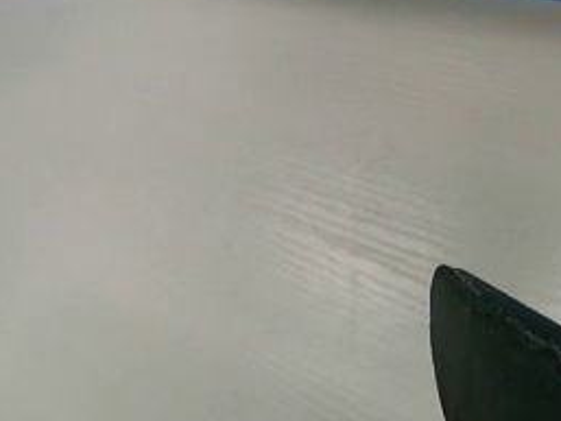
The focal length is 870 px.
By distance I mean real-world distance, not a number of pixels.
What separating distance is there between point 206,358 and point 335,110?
0.132 metres

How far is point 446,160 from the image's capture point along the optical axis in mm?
379

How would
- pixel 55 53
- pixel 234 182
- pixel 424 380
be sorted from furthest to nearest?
pixel 55 53 > pixel 234 182 > pixel 424 380

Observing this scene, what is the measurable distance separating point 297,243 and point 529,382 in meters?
0.297

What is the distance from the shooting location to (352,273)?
0.384 metres

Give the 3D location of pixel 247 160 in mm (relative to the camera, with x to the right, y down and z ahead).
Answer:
(-17, -25, 429)

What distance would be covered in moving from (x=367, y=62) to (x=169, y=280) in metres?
0.144

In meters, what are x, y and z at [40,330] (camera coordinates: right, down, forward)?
(-0.130, 0.065, 0.460)

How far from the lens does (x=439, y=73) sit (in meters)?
0.394

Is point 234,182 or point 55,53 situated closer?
point 234,182

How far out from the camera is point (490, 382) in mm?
121

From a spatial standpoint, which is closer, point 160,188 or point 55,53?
point 160,188

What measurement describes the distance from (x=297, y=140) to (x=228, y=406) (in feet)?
0.424

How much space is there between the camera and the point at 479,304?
4.99 inches

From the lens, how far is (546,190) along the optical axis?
0.355 meters

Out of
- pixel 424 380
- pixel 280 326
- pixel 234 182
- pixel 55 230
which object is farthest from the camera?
pixel 55 230

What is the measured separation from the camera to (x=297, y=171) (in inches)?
16.28

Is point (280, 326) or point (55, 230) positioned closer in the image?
point (280, 326)

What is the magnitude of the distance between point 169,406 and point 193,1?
0.222 metres

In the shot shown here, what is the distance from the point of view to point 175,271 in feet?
1.411

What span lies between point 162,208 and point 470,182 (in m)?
0.160

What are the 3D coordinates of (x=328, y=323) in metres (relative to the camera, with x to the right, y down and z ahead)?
(0.020, 0.049, 0.383)

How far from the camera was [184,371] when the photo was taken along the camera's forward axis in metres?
0.410
